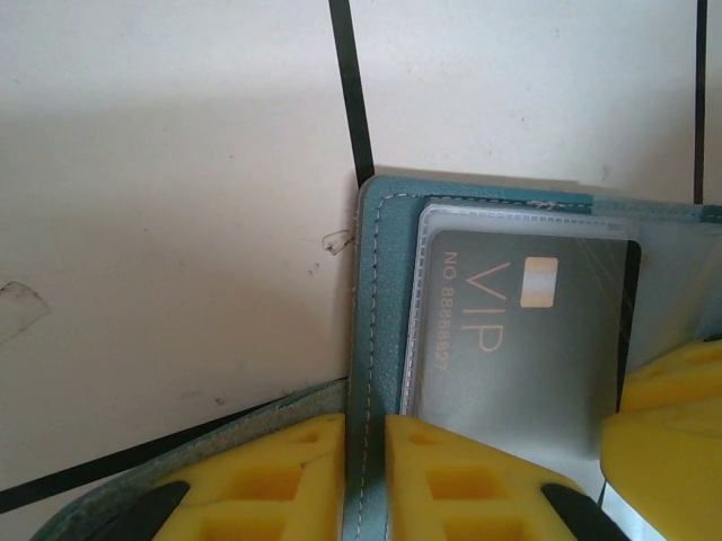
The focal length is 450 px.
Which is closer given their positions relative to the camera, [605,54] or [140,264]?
[140,264]

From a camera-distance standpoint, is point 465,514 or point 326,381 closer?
point 465,514

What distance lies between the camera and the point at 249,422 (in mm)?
86

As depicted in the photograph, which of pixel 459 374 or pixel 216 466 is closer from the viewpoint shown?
pixel 216 466

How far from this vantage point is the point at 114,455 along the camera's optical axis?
3.10 inches

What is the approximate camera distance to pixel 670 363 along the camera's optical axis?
0.113 meters

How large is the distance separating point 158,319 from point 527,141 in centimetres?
8.6

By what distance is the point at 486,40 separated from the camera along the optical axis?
0.304ft

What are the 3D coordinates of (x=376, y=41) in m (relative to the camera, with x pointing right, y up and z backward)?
(0.003, 0.044, -0.084)

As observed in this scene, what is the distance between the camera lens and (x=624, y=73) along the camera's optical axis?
0.108 meters

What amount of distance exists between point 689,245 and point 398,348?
3.48 inches

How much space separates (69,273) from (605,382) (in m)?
0.116

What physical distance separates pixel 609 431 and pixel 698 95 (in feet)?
0.305

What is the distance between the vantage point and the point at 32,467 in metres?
0.074

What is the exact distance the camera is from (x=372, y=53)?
0.084 meters

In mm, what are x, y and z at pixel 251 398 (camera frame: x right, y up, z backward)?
(-21, -24, -86)

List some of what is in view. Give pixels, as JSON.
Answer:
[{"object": "clear sleeve", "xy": [508, 222]}]

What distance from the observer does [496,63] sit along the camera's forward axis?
9.4 centimetres
